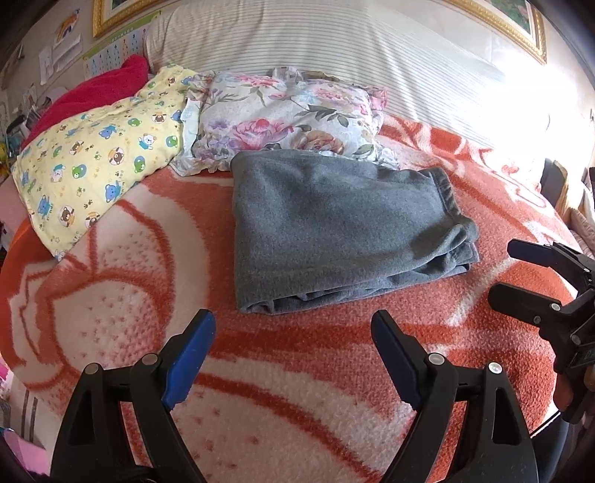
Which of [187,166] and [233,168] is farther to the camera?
[187,166]

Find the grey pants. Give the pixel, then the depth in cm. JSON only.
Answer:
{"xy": [335, 230], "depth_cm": 24.9}

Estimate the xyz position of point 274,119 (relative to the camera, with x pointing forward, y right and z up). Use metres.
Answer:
(0.383, -0.036, 0.246)

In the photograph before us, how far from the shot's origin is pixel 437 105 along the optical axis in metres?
0.453

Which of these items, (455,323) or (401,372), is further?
(455,323)

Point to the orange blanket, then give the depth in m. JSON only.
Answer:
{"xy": [335, 389], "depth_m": 0.176}

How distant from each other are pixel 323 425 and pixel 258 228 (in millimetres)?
200

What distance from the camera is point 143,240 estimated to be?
0.928ft

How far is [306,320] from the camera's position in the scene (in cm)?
22.3

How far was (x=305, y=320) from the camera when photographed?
22.3 centimetres

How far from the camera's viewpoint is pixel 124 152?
28.5 cm

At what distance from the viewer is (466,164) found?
0.478 meters

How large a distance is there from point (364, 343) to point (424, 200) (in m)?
0.204

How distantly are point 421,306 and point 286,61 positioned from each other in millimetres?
576

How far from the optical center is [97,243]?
0.887 feet

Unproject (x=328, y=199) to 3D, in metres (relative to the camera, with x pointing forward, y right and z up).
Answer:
(0.258, 0.040, 0.058)

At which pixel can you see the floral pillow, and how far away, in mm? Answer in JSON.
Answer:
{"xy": [286, 114], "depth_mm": 385}

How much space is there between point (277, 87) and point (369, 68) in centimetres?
24.3

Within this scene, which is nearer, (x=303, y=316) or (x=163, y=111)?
(x=303, y=316)

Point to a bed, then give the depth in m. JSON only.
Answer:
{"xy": [298, 389], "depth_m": 0.177}

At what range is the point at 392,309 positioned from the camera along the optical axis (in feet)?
0.762
